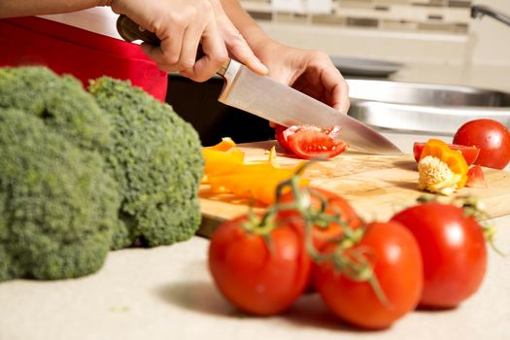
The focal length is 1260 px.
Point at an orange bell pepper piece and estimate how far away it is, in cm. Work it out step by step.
Location: (447, 158)
Edges: (426, 142), (466, 175)
Apparent size = √((466 − 426)² + (175 − 142)²) = 52 px
True size ≈ 4.7 cm
Depth = focal length × true size ÷ apparent size = 1260 × 4.7 ÷ 52 = 113.9 cm
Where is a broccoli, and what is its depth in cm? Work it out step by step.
Location: (151, 166)
Edges: (127, 83), (172, 242)
Apparent size = √((172 − 127)² + (242 − 83)²) = 165 px
True size ≈ 12.0 cm
Depth = focal length × true size ÷ apparent size = 1260 × 12.0 ÷ 165 = 91.6 cm
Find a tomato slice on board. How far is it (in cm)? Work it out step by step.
Location: (311, 141)
Edges: (276, 136), (348, 146)
Apparent size = √((348 − 276)² + (146 − 136)²) = 73 px
True size ≈ 7.3 cm
Depth = focal length × true size ÷ apparent size = 1260 × 7.3 ÷ 73 = 126.0 cm
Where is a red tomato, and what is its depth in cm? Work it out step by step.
Location: (388, 273)
Edges: (334, 313), (417, 243)
Apparent size = √((417 − 334)² + (313 − 243)²) = 109 px
True size ≈ 6.8 cm
Depth = focal length × true size ÷ apparent size = 1260 × 6.8 ÷ 109 = 78.6 cm
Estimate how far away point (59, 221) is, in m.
0.84
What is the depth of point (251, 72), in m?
1.23
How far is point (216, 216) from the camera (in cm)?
97.2
